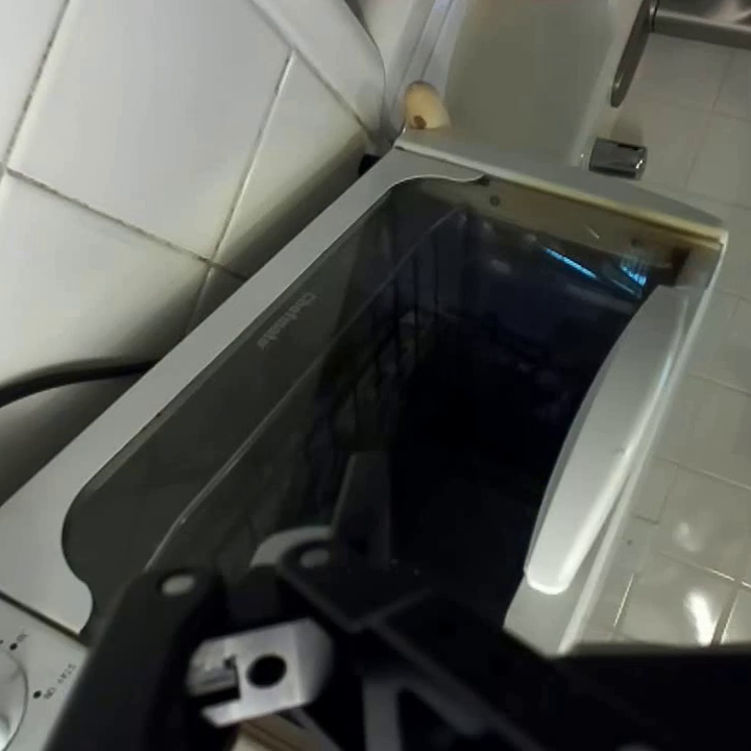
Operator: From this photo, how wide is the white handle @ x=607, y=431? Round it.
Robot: approximately 2 cm
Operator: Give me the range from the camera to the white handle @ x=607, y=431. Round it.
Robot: approximately 25 cm
